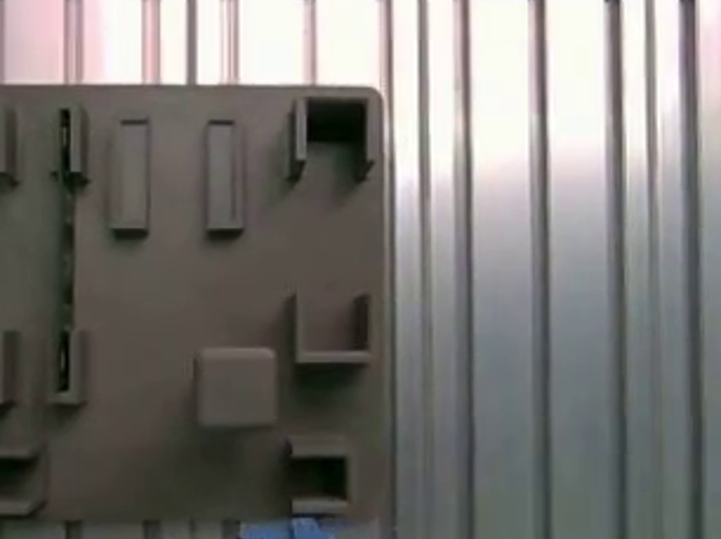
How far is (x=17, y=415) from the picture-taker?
43.5 cm

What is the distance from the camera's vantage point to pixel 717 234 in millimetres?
508

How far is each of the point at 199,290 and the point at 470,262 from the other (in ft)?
0.458

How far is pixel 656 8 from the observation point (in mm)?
515

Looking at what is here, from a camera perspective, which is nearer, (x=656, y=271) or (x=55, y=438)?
(x=55, y=438)

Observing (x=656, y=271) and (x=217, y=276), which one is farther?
(x=656, y=271)

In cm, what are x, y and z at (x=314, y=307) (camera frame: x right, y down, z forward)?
(-2.3, 1.9, 46.3)

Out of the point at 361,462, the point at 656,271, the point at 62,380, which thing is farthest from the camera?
the point at 656,271

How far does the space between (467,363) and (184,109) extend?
0.629 feet

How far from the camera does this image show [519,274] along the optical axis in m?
0.491

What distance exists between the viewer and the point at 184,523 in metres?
0.452

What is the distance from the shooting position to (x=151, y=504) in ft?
1.458

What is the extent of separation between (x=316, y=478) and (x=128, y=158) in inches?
7.08

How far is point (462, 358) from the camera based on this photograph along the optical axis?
484 millimetres

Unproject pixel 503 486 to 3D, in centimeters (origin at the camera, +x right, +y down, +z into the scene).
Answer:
(7.2, 11.1, 47.9)

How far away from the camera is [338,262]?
1.533ft

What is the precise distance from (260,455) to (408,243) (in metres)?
0.131
